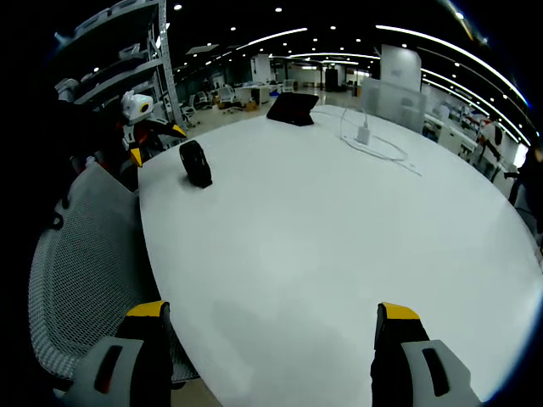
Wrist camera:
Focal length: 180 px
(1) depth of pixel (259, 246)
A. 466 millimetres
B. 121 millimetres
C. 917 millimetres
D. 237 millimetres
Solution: D. 237 millimetres
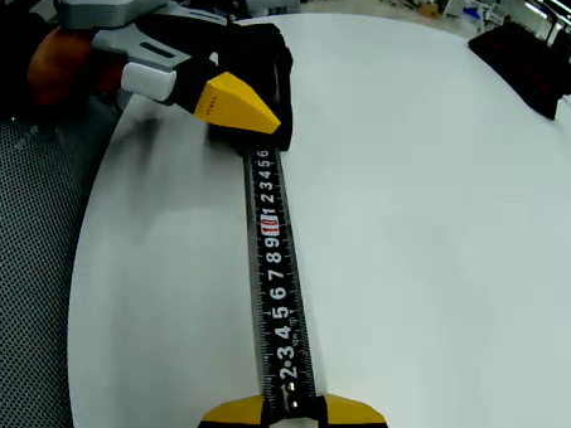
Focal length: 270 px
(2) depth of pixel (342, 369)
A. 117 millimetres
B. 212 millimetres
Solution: A. 117 millimetres
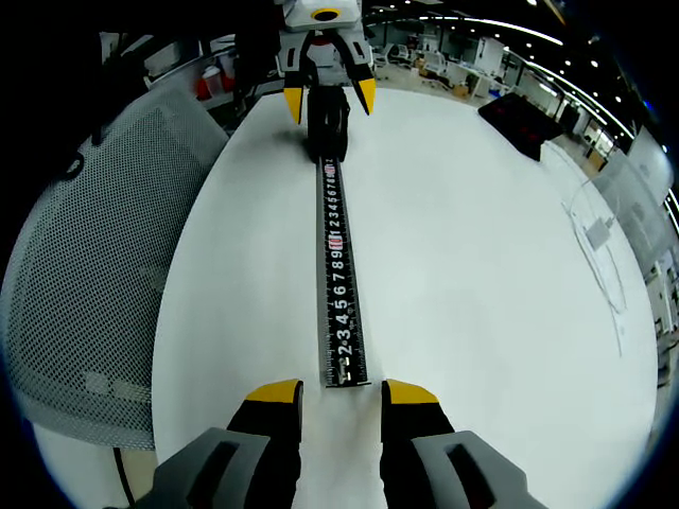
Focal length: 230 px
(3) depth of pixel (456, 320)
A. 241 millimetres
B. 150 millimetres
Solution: B. 150 millimetres
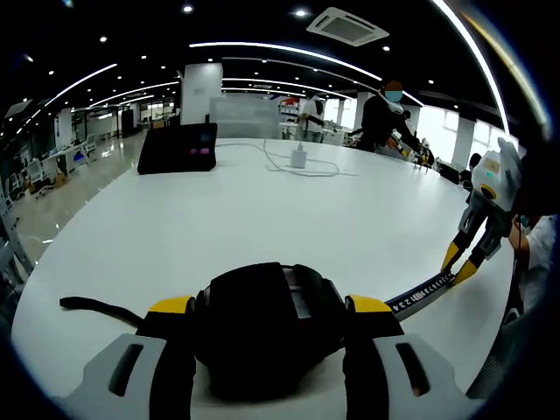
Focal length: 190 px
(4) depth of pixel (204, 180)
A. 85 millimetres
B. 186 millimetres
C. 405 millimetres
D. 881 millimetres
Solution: C. 405 millimetres
